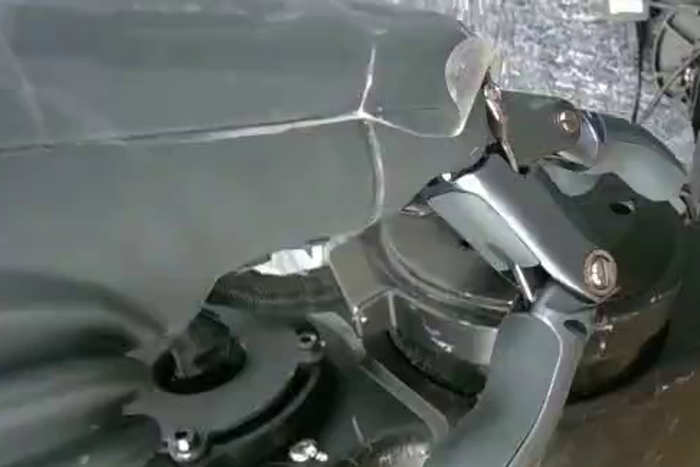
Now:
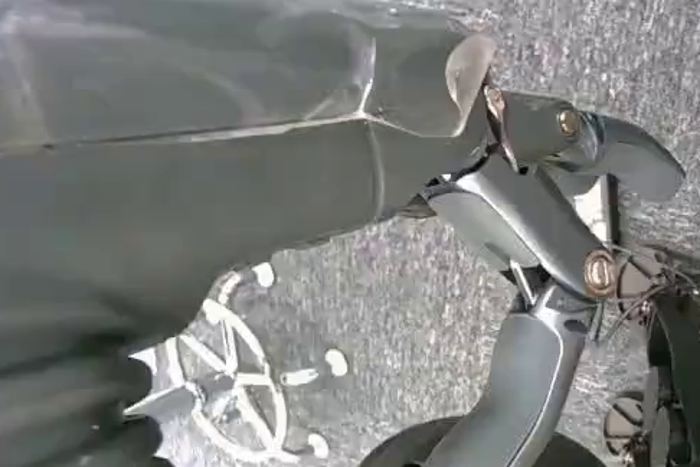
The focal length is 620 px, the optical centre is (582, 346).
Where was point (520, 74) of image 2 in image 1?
out of view
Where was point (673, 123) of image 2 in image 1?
out of view
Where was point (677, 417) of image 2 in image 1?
out of view
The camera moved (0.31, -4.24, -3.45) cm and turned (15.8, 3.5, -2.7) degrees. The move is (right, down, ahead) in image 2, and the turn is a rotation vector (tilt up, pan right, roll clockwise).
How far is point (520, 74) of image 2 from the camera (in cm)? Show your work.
In image 1: out of view, so can't triangulate
Estimated depth ~ 72.4 cm
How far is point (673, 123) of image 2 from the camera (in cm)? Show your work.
In image 1: out of view, so can't triangulate
Estimated depth ~ 66.6 cm
